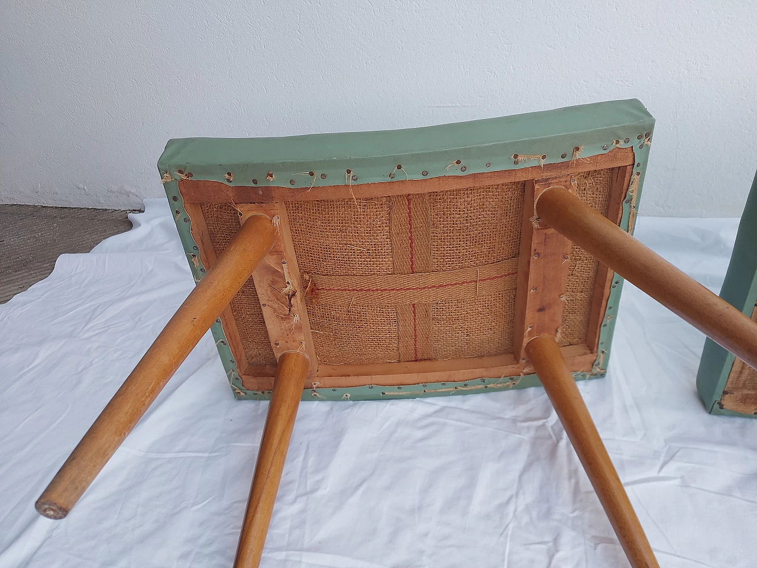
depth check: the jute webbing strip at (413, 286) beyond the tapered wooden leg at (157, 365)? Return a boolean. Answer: true
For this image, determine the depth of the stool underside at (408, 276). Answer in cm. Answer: In camera coordinates, the stool underside at (408, 276) has a depth of 80.5 cm.
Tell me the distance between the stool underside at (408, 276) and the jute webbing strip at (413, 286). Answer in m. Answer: The straight-line distance between the stool underside at (408, 276) and the jute webbing strip at (413, 286) is 0.012 m.
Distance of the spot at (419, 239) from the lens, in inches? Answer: The camera is separated from the spot at (419, 239) by 30.8 in.
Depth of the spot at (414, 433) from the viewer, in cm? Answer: In camera coordinates, the spot at (414, 433) has a depth of 86.1 cm.
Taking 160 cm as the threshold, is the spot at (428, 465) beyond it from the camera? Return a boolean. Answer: false
